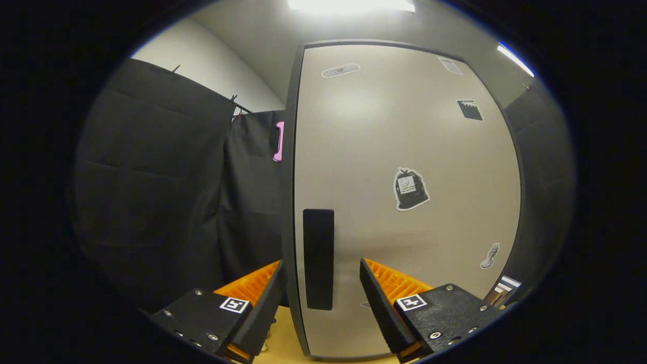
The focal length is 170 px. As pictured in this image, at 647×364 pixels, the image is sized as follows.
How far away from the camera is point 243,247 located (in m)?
0.787

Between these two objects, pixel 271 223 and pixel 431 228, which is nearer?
pixel 431 228

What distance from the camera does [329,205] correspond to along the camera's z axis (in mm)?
174

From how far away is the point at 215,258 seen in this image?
728mm

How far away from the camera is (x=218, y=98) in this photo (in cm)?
89.2

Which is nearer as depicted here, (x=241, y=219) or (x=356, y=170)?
(x=356, y=170)

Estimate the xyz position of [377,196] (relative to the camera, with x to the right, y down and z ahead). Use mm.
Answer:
(55, 17, 168)

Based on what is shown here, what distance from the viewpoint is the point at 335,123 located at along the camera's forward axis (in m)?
0.191

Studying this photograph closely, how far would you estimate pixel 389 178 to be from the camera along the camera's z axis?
16.9 cm

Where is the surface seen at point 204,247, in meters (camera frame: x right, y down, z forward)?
(-0.637, 0.392, 0.688)

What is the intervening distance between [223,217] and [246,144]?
1.801 ft

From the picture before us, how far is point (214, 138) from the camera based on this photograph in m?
0.895

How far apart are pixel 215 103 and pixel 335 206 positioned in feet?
3.958

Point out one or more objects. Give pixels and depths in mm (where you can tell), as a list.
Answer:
- dark bag-shaped sticker (410, 189)
- tall pale cabinet door (394, 150): 173 mm
- bright ceiling light (352, 1)

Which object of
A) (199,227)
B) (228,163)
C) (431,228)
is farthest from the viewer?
(228,163)

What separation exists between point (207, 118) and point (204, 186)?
0.492 m

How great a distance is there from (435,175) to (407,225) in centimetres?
7.0

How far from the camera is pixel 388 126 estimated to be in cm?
17.9
